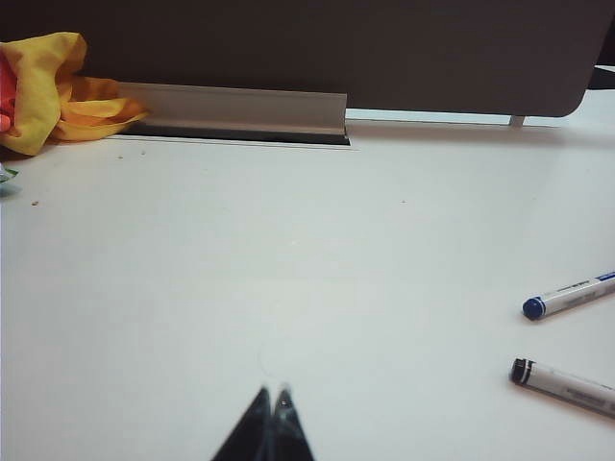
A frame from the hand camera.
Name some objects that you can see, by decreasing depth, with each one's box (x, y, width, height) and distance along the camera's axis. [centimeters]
yellow cloth: [0, 33, 147, 122], 58.5 cm
blue marker: [523, 272, 92, 48], 33.9 cm
black marker: [510, 358, 105, 60], 27.1 cm

